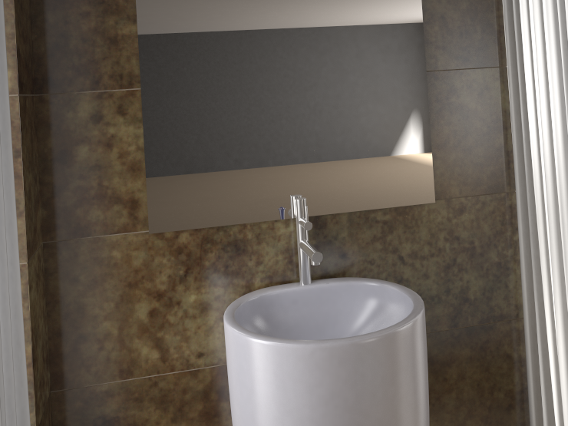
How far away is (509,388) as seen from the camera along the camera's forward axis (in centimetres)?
199

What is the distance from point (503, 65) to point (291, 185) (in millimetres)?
700

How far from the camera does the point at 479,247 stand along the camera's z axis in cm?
190

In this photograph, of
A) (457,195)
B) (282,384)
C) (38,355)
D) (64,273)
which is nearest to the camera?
(282,384)

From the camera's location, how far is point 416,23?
5.75 feet

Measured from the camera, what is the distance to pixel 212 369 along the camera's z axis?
5.94ft

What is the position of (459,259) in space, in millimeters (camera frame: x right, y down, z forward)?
(488, 125, 1898)

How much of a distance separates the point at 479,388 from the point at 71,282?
3.73 feet

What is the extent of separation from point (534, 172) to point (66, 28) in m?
1.32

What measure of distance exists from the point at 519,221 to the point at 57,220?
1.23 metres

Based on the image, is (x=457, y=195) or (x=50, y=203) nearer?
(x=50, y=203)

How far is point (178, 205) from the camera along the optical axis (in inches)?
67.5

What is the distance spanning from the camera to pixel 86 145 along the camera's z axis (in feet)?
5.42

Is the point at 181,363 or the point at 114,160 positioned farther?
the point at 181,363

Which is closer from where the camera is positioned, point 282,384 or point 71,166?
point 282,384

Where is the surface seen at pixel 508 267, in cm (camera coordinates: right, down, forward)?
(64, 15, 193)

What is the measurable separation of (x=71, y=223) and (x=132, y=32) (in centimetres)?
49

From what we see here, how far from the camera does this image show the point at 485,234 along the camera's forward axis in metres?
1.90

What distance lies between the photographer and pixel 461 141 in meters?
1.84

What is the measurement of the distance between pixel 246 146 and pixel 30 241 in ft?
1.81

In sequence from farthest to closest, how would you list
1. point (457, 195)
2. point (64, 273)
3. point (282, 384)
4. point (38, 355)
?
point (457, 195) → point (64, 273) → point (38, 355) → point (282, 384)

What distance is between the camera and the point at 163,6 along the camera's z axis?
5.31 feet

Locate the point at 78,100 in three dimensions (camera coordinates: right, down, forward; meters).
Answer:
(-0.51, -0.27, 1.63)
